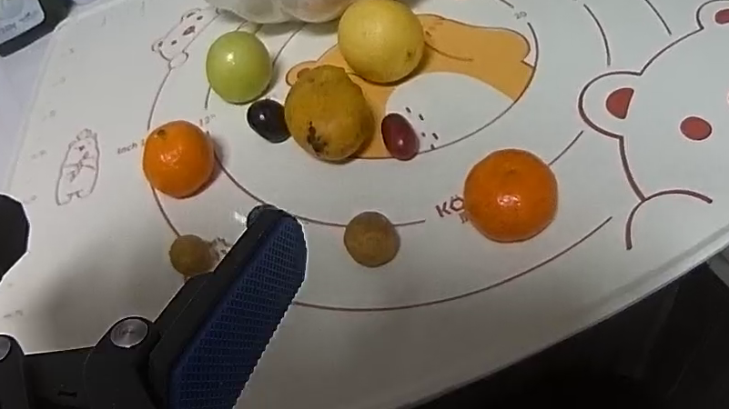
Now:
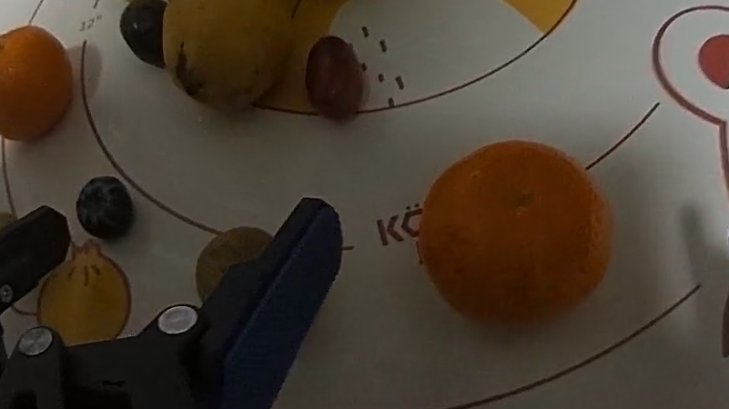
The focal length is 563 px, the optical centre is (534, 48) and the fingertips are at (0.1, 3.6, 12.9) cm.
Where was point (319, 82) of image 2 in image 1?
[392, 139]
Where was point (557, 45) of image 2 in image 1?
[522, 107]
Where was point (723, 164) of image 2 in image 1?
[622, 159]
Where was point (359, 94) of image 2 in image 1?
[415, 143]
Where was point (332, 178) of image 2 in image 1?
[405, 189]
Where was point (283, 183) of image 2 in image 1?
[377, 195]
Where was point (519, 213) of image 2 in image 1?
[511, 178]
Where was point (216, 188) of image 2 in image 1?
[337, 203]
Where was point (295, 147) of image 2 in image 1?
[379, 176]
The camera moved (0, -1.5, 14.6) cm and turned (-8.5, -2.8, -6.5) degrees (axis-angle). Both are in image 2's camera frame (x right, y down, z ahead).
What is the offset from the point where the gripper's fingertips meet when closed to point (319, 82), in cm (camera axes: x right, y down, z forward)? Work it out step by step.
In image 1: (392, 139)
Lens distortion: small
With the camera's turn undone = (392, 139) rotated by (8.5, 2.8, 6.5) degrees = (418, 40)
Shift in x = 418 - 319 = 99 px
Pixels from centre = 418 - 534 = -116 px
Depth = (focal length * move right - pixels from centre * move ahead) / shift = (563 * 0 - (-116) * 14.6) / 99 = (0 - (-1693.6)) / 99 = 1693.6 / 99 = 17.1 cm
Right of the camera: about -6.9 cm
Down from the camera: about 1.1 cm
Offset = (right, down, depth) - fingertips = (-6.9, 1.1, 17.1) - (0.1, 3.6, 12.9) = (-7.0, -2.5, 4.2) cm
Between the fingers? no
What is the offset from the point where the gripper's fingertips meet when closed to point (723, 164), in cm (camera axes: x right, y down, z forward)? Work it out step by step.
In image 1: (622, 159)
Lens distortion: too large to triangulate
Depth: about 16.6 cm
Right of the camera: about 5.9 cm
Down from the camera: about 3.6 cm
Offset = (right, down, depth) - fingertips = (5.9, 3.6, 16.6) - (0.1, 3.6, 12.9) = (5.8, 0.0, 3.7) cm
Between the fingers? no
